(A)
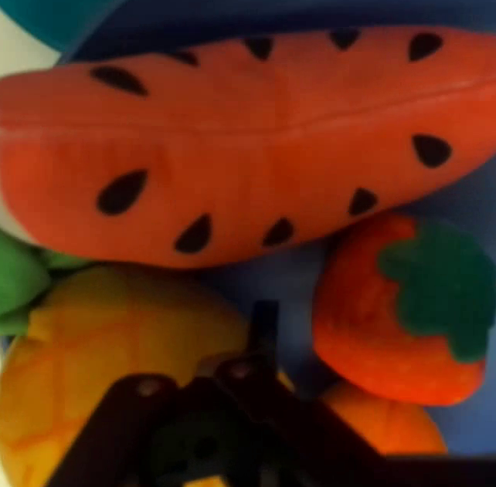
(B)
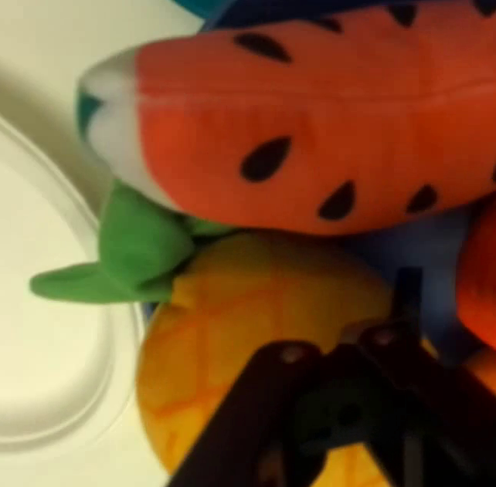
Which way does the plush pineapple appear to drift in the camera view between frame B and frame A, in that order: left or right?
left

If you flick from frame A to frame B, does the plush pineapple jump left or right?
right

